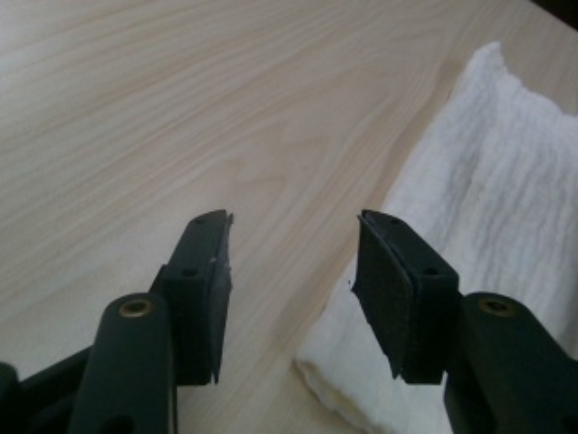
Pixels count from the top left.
Give the range difference of pixel (253, 20) relative to pixel (190, 301).
17.9 cm.
What's the depth to pixel (369, 335)?
15.7 cm.
how far away is pixel (515, 42) from the towel located at (524, 208)
21.5 cm.
From where this photo was taken, how far away is the towel located at (524, 208)?
24.3 cm.
What distance is pixel (105, 210) from the camera at?
14.9 cm.
is pixel (515, 42) more distant from the lens than pixel (163, 150)
Yes.
